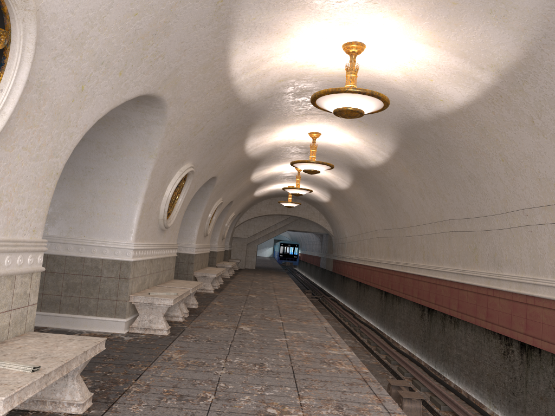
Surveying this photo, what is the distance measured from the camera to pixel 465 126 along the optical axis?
7.10 m

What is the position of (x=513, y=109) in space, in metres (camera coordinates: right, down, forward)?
(2.89, -1.21, 5.89)

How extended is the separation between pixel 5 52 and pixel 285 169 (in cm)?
1351

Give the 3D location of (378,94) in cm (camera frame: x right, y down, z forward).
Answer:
(121, -136, 575)

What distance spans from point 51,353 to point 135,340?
3.03m

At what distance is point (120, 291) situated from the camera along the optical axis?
21.4 ft

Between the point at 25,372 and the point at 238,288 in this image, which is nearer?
the point at 25,372

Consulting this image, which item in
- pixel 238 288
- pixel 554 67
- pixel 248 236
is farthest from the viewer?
pixel 248 236

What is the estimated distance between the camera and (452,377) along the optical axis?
371 inches

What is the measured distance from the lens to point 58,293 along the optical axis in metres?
6.51

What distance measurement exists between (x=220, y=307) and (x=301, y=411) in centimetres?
605

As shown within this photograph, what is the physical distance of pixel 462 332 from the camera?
9.13 meters

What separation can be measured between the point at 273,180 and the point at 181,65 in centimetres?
1335

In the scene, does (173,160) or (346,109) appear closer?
(346,109)

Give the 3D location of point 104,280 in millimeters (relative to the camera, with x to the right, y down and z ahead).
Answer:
(-2349, 985, 6541)

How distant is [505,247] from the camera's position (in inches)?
295

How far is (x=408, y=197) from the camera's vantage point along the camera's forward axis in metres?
11.4

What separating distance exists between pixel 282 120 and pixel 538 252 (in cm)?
520

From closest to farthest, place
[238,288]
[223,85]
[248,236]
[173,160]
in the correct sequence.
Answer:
[223,85], [173,160], [238,288], [248,236]

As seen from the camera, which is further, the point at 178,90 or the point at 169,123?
the point at 169,123

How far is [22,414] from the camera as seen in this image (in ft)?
11.2

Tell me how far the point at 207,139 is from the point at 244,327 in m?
3.18

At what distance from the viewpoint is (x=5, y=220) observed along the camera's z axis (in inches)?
130
